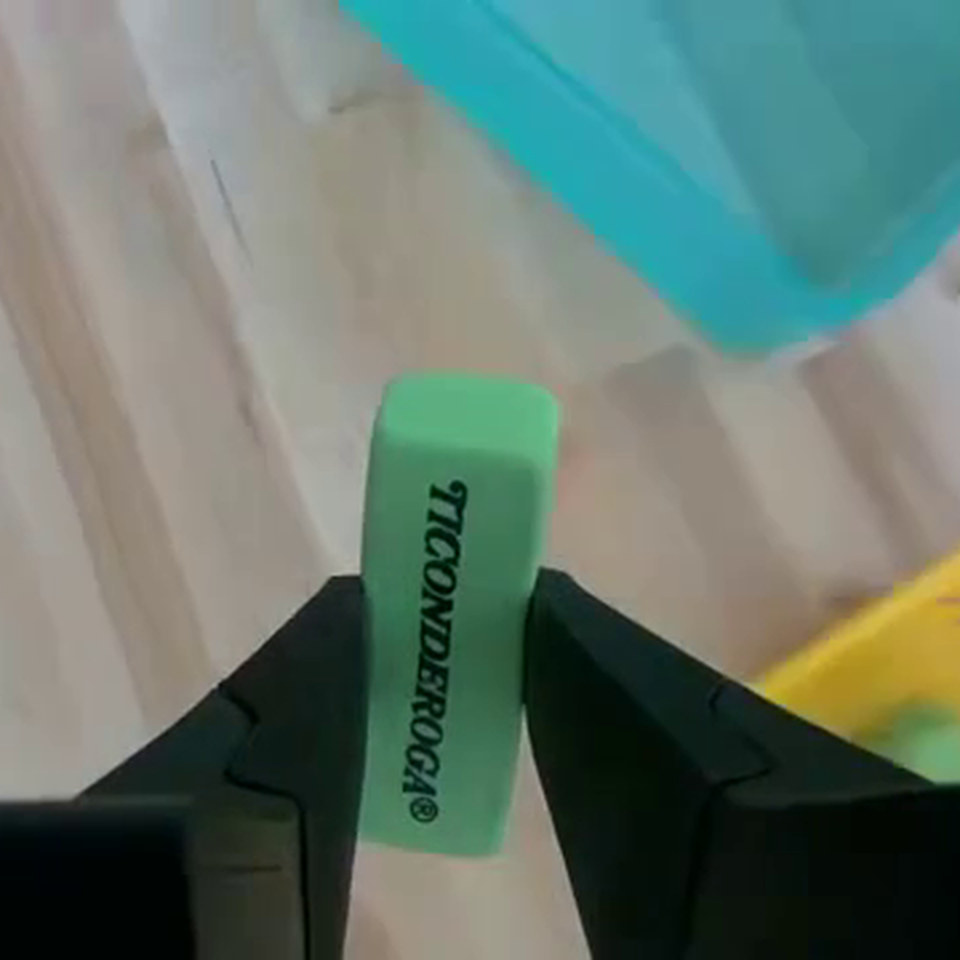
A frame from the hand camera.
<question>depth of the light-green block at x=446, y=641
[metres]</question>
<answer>0.099m</answer>
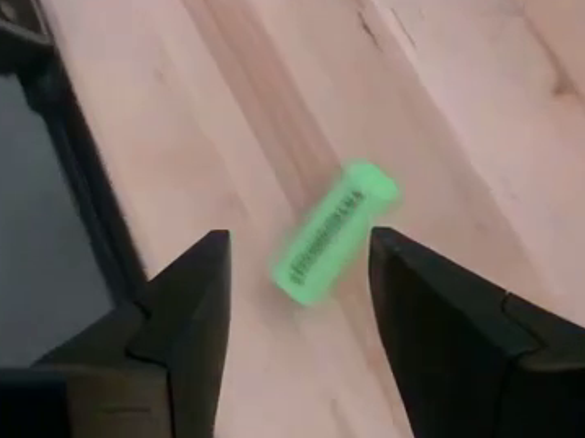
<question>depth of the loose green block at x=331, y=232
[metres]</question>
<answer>0.202m</answer>
